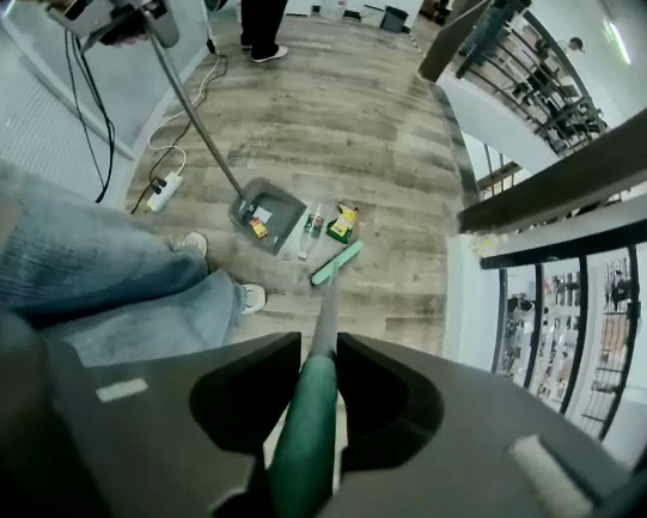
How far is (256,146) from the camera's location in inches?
30.18

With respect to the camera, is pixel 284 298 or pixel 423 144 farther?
pixel 423 144

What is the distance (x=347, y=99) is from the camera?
868mm

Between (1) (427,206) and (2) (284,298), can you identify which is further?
(1) (427,206)

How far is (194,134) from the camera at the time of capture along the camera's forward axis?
731mm

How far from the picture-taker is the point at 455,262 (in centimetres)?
78.6

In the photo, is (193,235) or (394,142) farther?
(394,142)

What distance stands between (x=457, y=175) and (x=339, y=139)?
0.766 meters

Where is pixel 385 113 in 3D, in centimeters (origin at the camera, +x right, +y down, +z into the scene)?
(39.1, -89.7, 89.1)

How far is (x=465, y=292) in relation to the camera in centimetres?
72.2

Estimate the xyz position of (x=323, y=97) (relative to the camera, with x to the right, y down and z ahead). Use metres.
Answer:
(0.003, -0.961, 0.848)

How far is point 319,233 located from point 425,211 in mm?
562

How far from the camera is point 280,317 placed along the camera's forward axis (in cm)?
70.5

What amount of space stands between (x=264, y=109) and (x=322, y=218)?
729 millimetres

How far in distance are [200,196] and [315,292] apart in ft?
2.229

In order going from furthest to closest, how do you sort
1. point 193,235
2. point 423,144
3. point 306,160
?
point 423,144, point 306,160, point 193,235

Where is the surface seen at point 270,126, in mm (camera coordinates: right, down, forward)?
(-276, -693, 787)

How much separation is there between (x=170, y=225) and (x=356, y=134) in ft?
3.432

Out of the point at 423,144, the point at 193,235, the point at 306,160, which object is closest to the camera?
the point at 193,235

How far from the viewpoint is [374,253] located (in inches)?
30.87

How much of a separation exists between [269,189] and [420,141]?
936 millimetres

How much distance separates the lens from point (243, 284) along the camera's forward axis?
0.700 metres

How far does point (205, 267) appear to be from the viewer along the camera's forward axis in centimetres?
59.9
